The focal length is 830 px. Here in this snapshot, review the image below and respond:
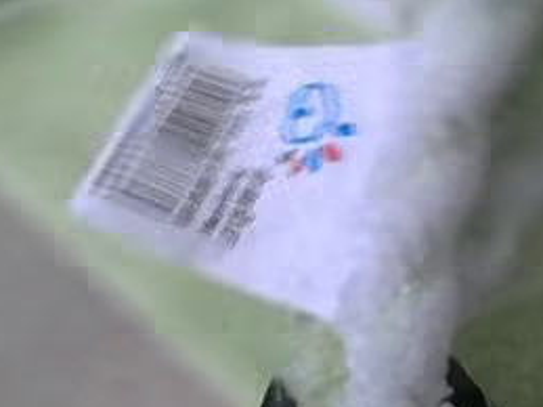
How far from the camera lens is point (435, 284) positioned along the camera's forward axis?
0.229 ft

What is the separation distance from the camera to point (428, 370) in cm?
6.8

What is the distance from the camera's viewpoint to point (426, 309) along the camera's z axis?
0.069m

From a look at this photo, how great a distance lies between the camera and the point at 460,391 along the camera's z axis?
2.70 inches

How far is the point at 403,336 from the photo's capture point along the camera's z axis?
0.069 meters

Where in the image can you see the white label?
(237,162)

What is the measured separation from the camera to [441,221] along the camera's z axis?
0.071 metres
